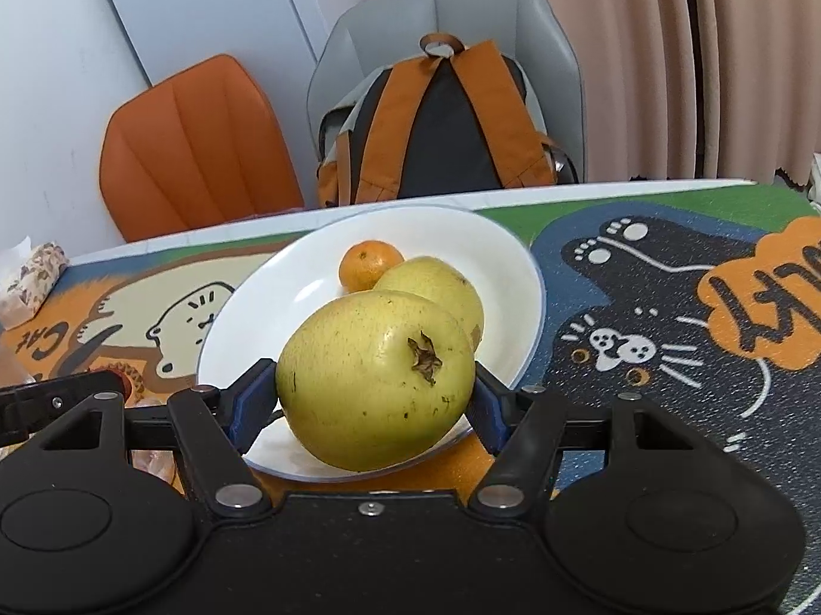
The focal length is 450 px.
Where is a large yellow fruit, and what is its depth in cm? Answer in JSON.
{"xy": [376, 374], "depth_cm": 10.8}
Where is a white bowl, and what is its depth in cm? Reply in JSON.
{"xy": [296, 282], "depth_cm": 32.4}
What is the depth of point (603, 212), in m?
0.312
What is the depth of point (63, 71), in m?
0.838
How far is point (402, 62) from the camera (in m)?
0.671
